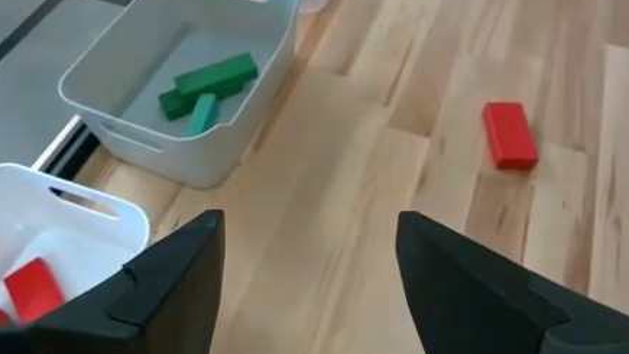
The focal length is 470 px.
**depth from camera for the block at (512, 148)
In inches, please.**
15.0

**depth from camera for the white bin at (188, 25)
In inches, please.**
19.5

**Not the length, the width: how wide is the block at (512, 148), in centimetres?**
3.5

